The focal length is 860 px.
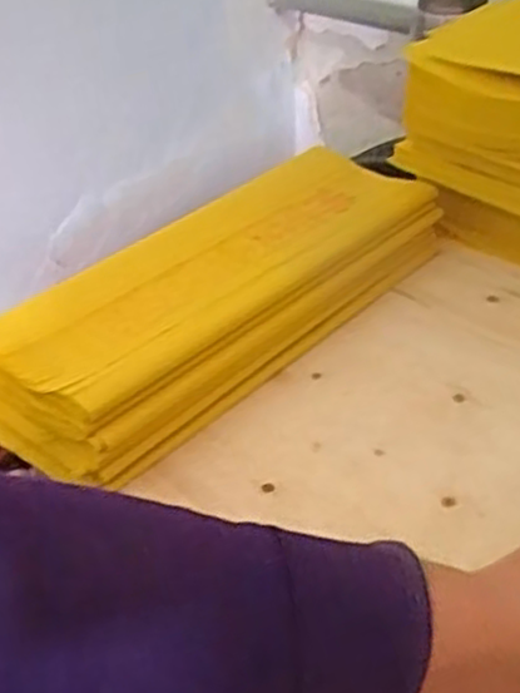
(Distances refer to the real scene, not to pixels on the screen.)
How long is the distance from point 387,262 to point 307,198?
88 millimetres

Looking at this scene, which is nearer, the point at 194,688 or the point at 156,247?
the point at 194,688

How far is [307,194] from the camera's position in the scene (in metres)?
0.709

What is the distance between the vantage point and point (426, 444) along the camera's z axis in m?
0.547

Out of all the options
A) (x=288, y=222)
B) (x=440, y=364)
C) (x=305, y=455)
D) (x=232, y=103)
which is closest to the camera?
(x=305, y=455)

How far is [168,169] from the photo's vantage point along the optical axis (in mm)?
1155

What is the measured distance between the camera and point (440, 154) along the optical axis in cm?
70.4

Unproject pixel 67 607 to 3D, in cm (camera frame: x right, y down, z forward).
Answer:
(-5.5, 7.4, 25.6)

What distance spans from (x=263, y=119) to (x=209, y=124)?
10.2cm

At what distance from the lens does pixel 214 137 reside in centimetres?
119.6

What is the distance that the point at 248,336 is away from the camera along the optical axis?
1.901 ft

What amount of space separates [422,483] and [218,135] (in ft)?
2.598

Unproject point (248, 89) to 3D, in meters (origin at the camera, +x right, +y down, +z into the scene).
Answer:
(-0.016, -0.370, 1.217)

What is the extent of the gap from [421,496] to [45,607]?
0.303 metres

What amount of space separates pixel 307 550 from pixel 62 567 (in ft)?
0.284

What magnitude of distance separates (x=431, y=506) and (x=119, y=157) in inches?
28.42

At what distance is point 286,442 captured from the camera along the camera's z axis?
552mm

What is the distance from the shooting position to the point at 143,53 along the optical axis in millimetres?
1054

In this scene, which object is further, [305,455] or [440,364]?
[440,364]

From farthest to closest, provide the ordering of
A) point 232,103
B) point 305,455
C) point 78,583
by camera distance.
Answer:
1. point 232,103
2. point 305,455
3. point 78,583

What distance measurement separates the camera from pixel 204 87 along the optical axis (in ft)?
3.815

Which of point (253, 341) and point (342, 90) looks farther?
point (342, 90)

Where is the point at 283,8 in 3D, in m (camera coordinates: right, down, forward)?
(0.034, -0.480, 1.187)
